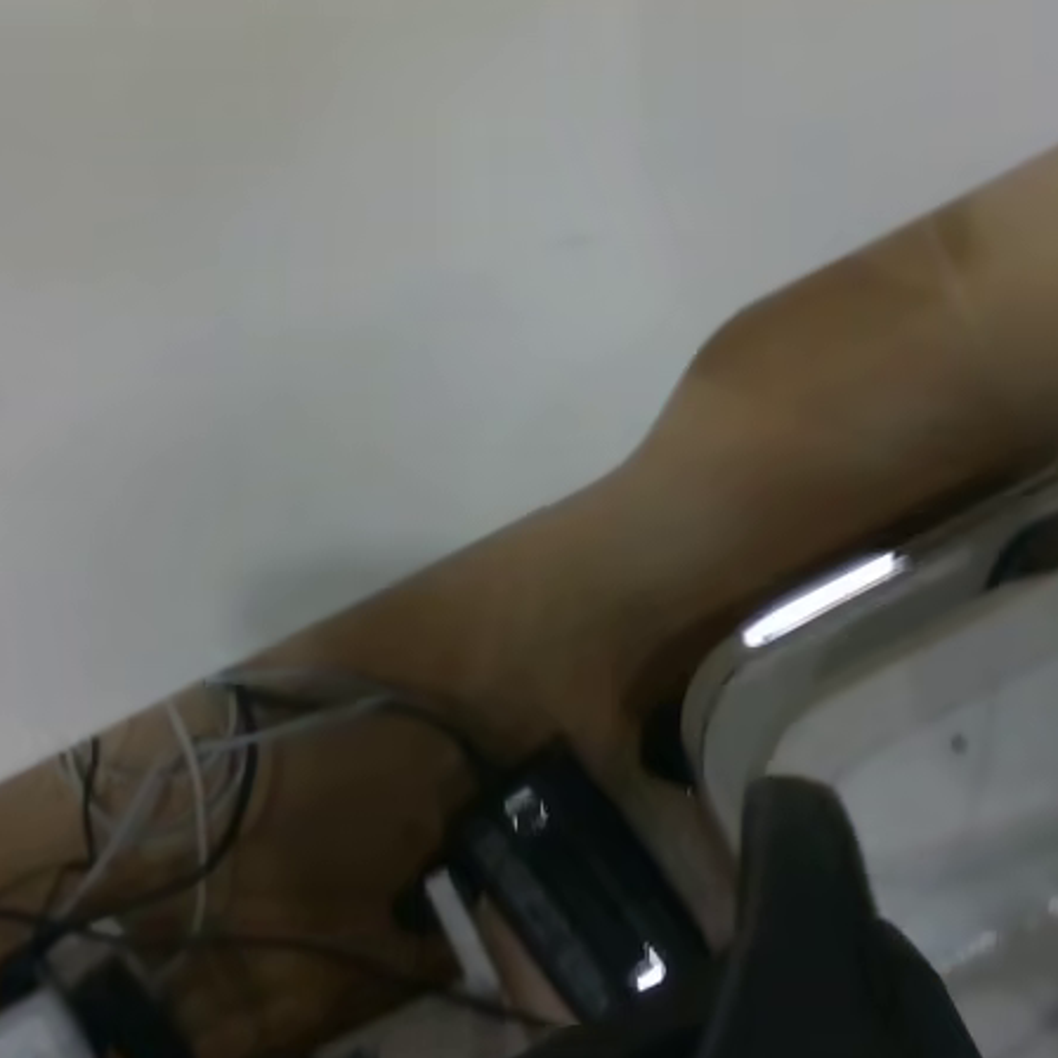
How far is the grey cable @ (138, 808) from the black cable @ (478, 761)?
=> ~4.0 inches
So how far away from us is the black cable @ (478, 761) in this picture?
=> ~17.3 inches
